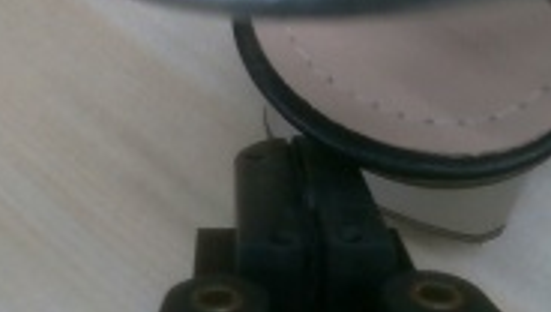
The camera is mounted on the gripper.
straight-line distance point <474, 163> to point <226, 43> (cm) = 8
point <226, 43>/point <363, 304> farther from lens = point <226, 43>
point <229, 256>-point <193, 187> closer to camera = point <229, 256>
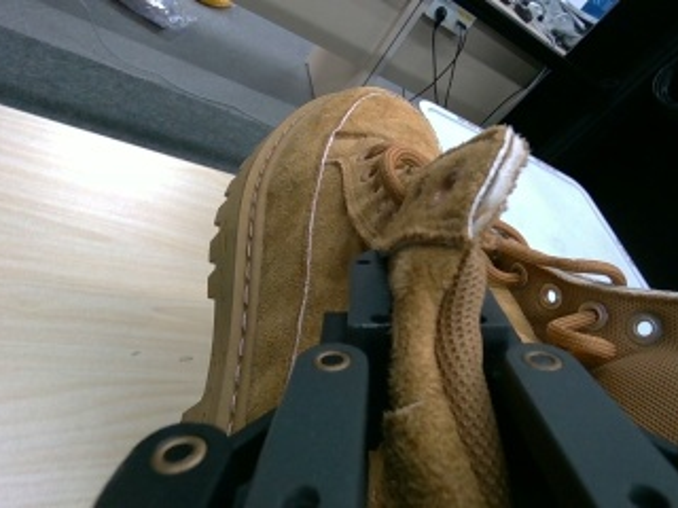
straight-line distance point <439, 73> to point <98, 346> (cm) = 156
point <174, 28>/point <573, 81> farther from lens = point <174, 28>
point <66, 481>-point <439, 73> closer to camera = point <66, 481>
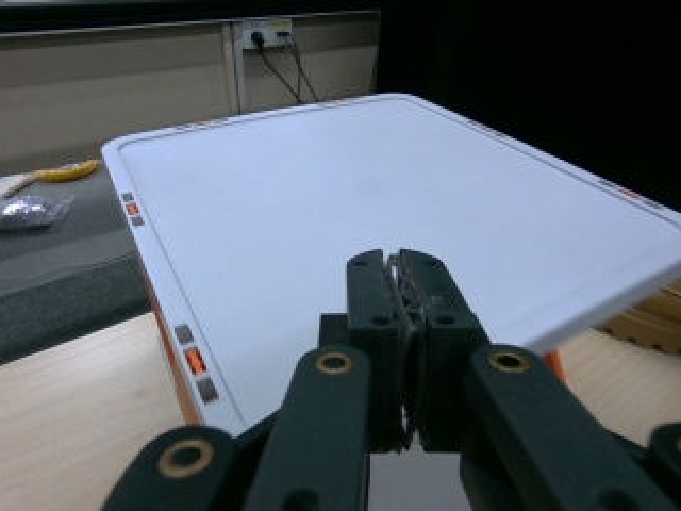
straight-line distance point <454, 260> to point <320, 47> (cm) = 149
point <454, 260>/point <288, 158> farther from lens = point <288, 158>
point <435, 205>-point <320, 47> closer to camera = point <435, 205>
